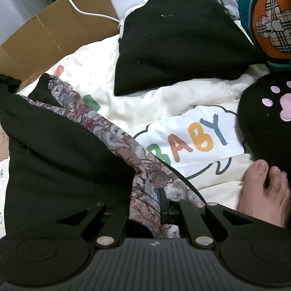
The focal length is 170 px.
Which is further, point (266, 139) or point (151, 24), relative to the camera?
point (151, 24)

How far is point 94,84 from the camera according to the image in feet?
1.117

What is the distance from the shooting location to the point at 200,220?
68 millimetres

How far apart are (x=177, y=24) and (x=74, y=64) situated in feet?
0.952

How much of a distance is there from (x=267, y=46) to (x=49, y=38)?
607mm

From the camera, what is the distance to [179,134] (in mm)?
238

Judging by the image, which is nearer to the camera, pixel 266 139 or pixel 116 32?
pixel 266 139

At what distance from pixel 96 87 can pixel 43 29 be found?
13.74 inches

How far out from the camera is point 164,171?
0.210 m

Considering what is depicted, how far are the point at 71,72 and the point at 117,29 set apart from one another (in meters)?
0.205

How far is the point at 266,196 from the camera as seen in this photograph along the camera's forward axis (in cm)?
16.1

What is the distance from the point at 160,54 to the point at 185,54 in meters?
0.043

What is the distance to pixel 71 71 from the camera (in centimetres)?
38.7

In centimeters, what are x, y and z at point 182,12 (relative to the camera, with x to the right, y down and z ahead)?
(6.8, -27.4, 25.8)

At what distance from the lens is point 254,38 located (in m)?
0.223

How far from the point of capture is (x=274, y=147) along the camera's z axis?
0.167m

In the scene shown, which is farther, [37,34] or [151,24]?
[37,34]

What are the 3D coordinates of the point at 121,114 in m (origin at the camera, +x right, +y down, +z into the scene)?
(-0.041, -0.052, 0.277)

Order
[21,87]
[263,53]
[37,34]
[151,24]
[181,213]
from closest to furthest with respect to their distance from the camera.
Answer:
[181,213]
[263,53]
[151,24]
[37,34]
[21,87]

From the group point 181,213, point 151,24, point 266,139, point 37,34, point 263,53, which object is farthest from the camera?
point 37,34

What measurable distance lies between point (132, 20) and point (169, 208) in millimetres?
409

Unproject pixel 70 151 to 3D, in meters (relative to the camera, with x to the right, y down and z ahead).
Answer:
(-0.087, 0.006, 0.181)

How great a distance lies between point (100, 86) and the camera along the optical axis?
329 mm
